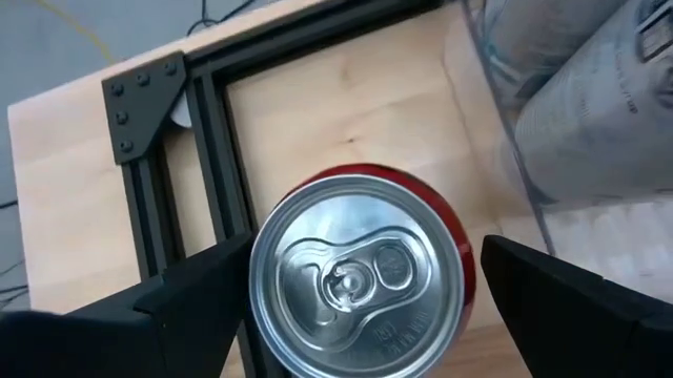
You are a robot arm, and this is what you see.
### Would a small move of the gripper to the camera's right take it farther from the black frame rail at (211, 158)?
yes

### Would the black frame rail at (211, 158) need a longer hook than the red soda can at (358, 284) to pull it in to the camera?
yes

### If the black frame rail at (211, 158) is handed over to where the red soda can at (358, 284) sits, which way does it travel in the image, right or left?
right

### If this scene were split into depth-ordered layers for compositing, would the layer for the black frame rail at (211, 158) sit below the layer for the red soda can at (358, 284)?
yes

